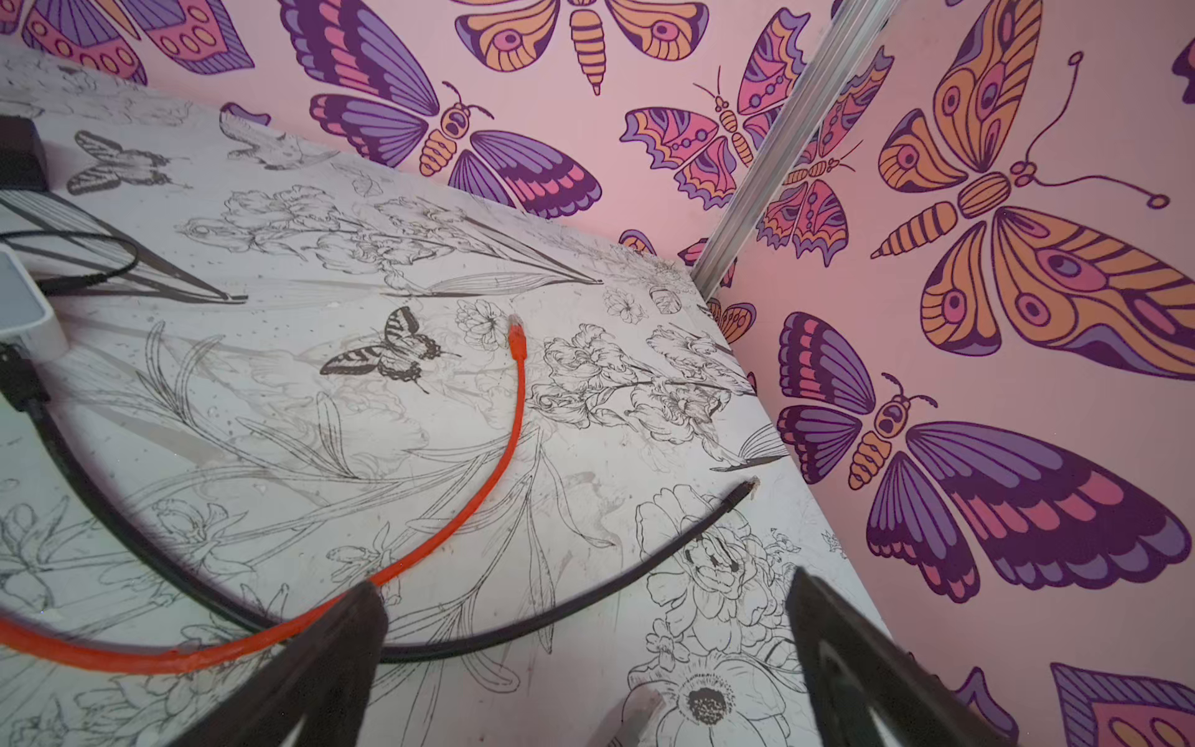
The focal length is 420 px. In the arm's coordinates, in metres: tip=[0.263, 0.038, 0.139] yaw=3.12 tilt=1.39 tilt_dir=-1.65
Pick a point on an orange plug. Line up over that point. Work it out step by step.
Orange plug: at (515, 330)
Spot straight below the gripper: below the image
Offset right in the image ≈ -0.021 m
Offset up in the image ≈ 0.256 m
Image right, in the arm's axes = (cos(yaw), sin(yaw)) = (cos(3.12), sin(3.12)) = (-1.000, 0.022)
Image up, in the arm's axes = (-sin(yaw), cos(yaw)) = (-0.022, -1.000)
Move = offset right × image right + offset up × image up = -0.021 × (-1.000, 0.022) + 0.256 × (-0.022, -1.000) = (0.015, -0.256) m
New position = tip + move = (0.263, 0.038) + (0.015, -0.256) = (0.278, -0.218) m
Distance to move = √(0.015² + (-0.256)²) = 0.256 m
Lined up already (within 0.02 m)? 0.256 ≥ 0.02, so no
